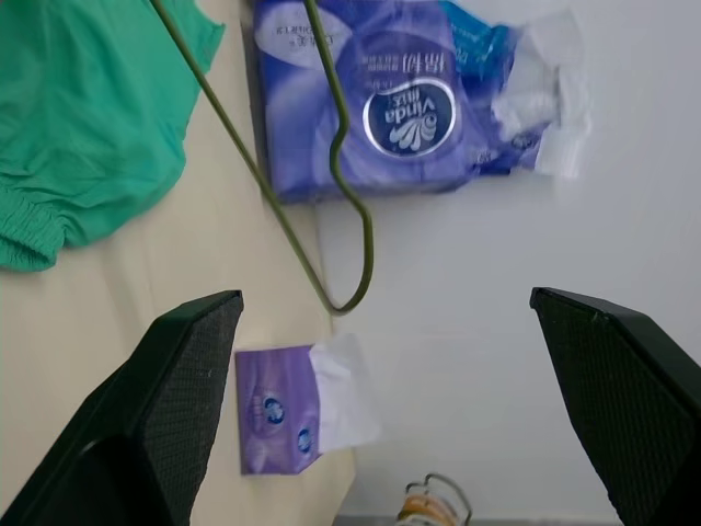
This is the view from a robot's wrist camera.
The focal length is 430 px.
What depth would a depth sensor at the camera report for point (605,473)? about 7.7 cm
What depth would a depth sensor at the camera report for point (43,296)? about 23.1 cm
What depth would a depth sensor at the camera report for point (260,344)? about 47.7 cm
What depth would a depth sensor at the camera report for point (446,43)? about 55.4 cm
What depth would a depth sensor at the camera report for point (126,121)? about 29.5 cm
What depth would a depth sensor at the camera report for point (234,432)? about 40.7 cm
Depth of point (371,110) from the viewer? about 53.6 cm
